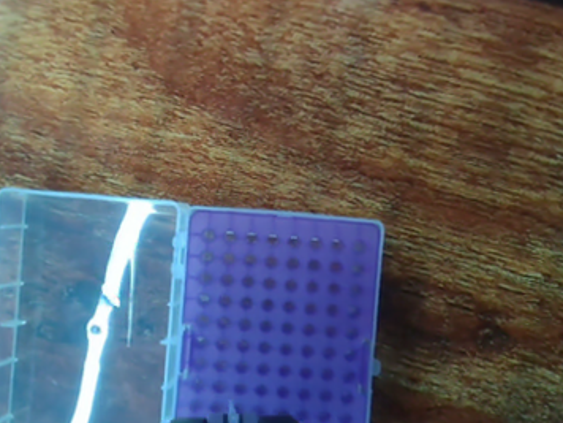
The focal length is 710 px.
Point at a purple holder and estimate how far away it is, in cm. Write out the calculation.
Location: (280, 268)
Edges: (185, 318), (375, 331)
Span in pixels = sqrt((375 - 185)^2 + (331 - 318)^2) = 190 px
Physical span ≈ 7.9 cm
Depth = focal length * physical span / span in pixels = 710 * 7.9 / 190 = 29.5 cm
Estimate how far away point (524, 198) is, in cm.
33.8
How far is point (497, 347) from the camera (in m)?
0.340
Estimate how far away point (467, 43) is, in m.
0.336
